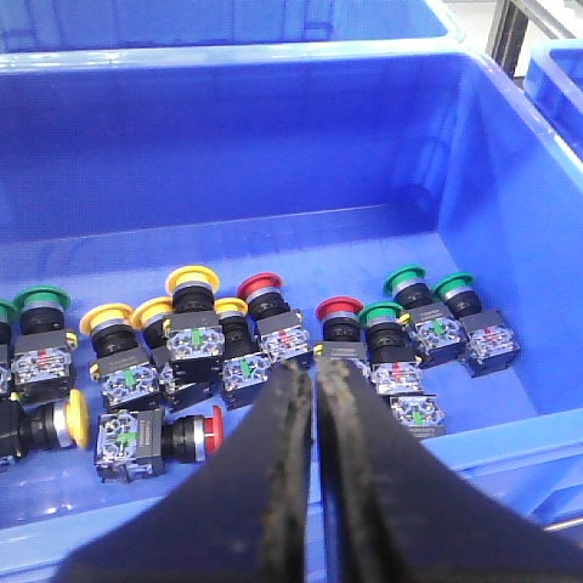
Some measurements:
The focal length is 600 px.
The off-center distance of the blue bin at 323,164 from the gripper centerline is 1.7 centimetres to the right.
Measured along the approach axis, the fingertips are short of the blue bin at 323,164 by 42.0 centimetres.
